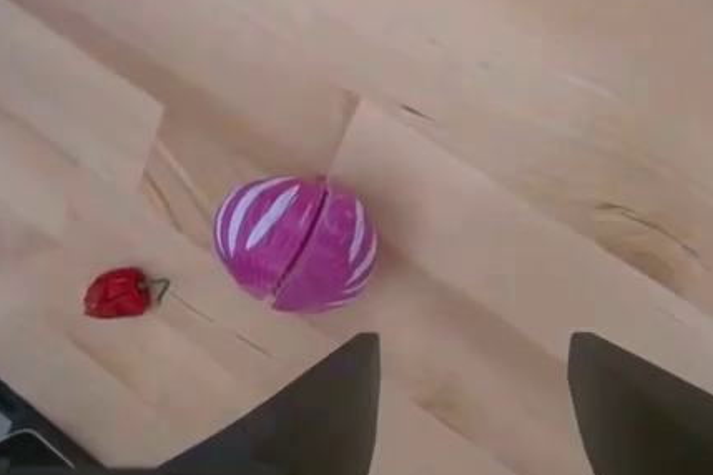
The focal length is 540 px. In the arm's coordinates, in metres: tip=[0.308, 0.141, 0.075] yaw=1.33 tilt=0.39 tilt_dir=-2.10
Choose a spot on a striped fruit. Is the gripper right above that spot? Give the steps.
Striped fruit: pixel (293, 228)
Going straight down, the gripper lands at: (552, 256)
Gap right in the image: about -0.074 m
Gap up in the image: about 0.012 m
Image right, in the arm's axes = (cos(yaw), sin(yaw)) = (cos(1.33), sin(1.33)) = (0.238, 0.971)
Image up, in the arm's axes = (-sin(yaw), cos(yaw)) = (-0.971, 0.238)
Move = gap right * image right + gap up * image up = -0.074 * (0.238, 0.971) + 0.012 * (-0.971, 0.238) = (-0.029, -0.069) m
New position = tip + move = (0.308, 0.141) + (-0.029, -0.069) = (0.279, 0.072) m
Distance to move = sqrt((-0.029)^2 + (-0.069)^2) = 0.075 m
Lined up (within 0.02 m)? 0.075 >= 0.02, so no
